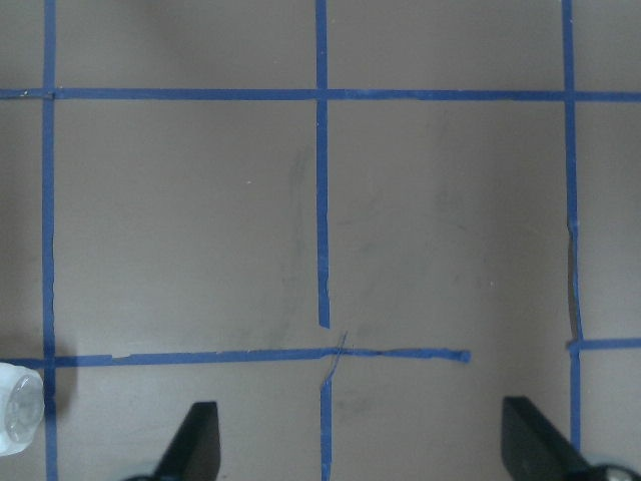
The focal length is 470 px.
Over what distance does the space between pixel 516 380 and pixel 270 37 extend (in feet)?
1.275

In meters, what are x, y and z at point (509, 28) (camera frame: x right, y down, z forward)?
(0.176, -0.201, 0.436)

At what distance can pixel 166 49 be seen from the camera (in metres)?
0.417

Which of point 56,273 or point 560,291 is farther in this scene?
point 560,291

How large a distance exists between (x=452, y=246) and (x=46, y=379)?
1.255 ft

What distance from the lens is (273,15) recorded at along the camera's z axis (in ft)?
1.388

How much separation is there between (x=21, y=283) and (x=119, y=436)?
0.161m

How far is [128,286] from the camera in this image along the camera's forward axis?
413 millimetres

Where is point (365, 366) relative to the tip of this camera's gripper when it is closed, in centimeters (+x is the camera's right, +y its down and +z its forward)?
(2.7, 5.5, 26.5)

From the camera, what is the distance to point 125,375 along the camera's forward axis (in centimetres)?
41.2

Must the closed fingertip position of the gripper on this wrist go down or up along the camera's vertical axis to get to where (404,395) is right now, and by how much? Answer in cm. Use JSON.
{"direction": "down", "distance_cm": 8.3}

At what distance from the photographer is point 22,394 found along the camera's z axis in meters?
0.373

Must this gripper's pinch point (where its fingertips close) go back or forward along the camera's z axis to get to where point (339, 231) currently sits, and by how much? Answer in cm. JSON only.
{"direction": "forward", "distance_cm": 26.4}

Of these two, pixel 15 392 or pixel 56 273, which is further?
pixel 56 273

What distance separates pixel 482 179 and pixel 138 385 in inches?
14.30

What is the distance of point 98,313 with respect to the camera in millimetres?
411

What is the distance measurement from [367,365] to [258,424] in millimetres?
111

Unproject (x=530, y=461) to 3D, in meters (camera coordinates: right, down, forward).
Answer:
(0.056, 0.059, 0.124)

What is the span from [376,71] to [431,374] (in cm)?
28.3

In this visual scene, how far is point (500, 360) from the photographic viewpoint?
433 millimetres

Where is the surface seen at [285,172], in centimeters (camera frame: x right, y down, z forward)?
(-3.3, -6.3, 42.2)

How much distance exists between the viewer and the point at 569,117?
439mm

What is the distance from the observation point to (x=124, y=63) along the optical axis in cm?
41.4

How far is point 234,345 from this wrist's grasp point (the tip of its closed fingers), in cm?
27.5
